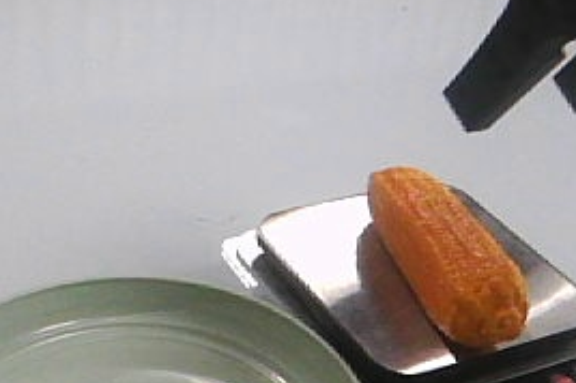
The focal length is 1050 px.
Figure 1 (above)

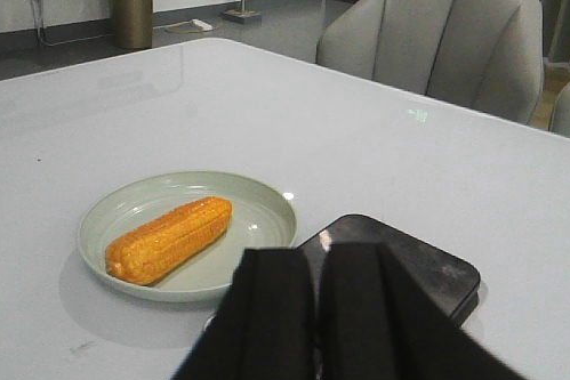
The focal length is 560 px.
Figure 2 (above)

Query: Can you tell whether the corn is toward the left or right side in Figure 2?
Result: left
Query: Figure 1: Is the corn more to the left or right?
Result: right
